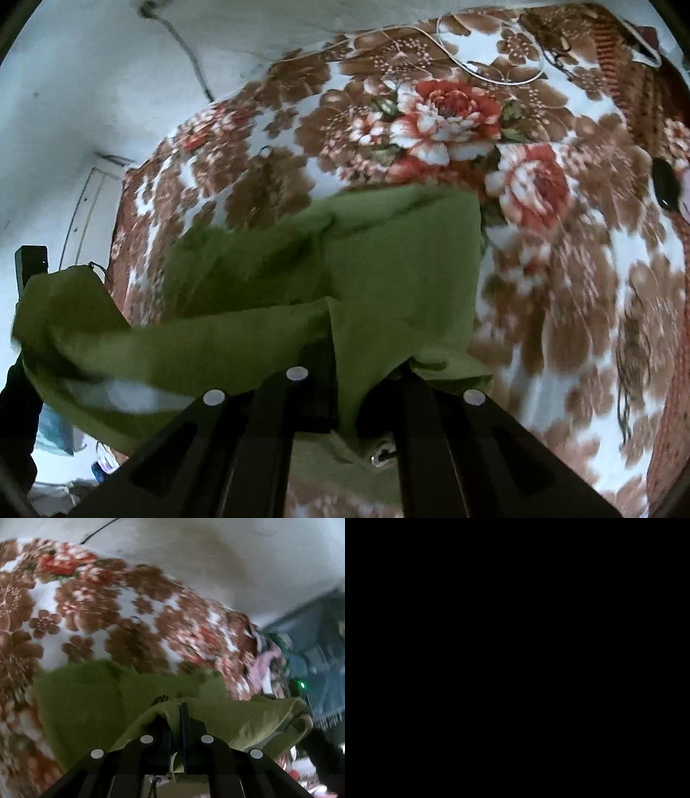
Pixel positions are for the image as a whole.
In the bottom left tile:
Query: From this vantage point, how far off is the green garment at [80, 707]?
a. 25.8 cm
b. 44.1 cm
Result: a.
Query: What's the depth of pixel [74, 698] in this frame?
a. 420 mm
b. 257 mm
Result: b.
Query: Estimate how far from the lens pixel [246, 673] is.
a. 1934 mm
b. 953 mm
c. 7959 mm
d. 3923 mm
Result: b.
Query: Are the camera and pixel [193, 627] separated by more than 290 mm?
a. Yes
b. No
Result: a.
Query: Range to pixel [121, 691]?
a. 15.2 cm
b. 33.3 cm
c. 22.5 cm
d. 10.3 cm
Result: b.
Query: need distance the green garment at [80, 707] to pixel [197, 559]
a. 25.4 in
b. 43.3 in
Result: a.
